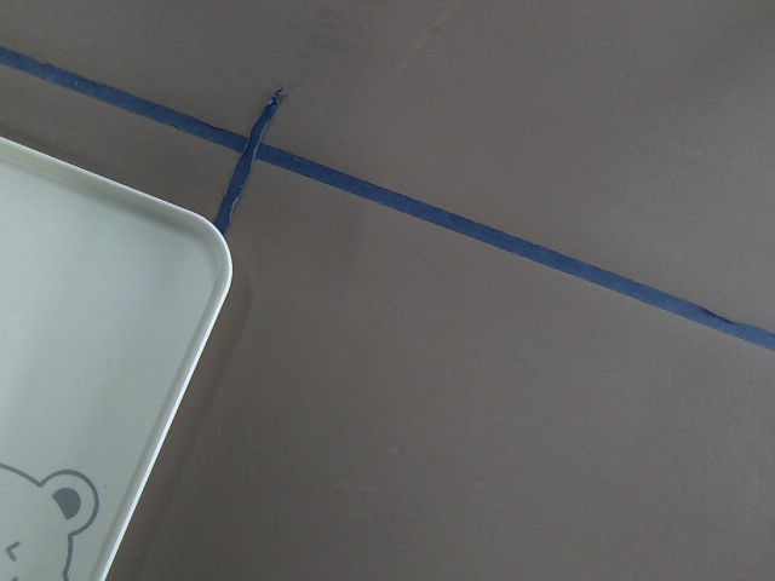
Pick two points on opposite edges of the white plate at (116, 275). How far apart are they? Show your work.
True size: about 20.1 cm
Edges: (115, 183), (115, 551)
Apparent size = 551 - 183 = 368 px
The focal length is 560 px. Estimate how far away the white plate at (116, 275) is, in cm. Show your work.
Depth = focal length * true size / apparent size = 560 * 20.1 / 368 = 30.6 cm
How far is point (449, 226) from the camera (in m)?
0.34
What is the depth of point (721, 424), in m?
0.33
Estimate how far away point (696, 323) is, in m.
0.34
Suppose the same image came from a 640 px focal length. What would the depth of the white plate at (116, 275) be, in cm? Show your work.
Depth = focal length * true size / apparent size = 640 * 20.1 / 368 = 35.0 cm
